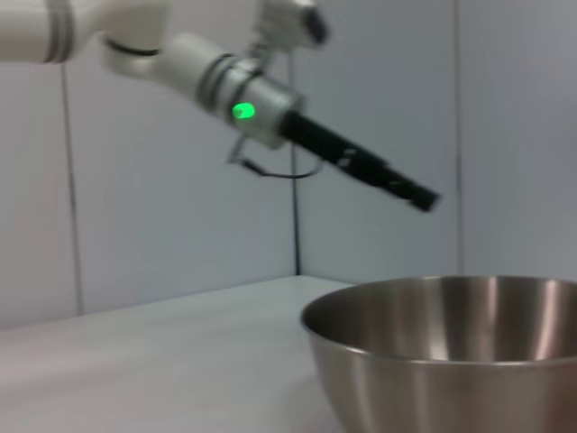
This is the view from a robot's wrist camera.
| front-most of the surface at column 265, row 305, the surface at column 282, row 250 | surface at column 265, row 305 |
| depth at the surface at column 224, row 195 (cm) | 96 |
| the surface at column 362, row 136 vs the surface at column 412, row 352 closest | surface at column 412, row 352 |
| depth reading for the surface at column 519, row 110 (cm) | 64 |
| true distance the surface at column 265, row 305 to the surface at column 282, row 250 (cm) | 22 |
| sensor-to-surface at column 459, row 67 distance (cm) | 71 |
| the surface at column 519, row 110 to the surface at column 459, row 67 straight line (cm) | 11 |
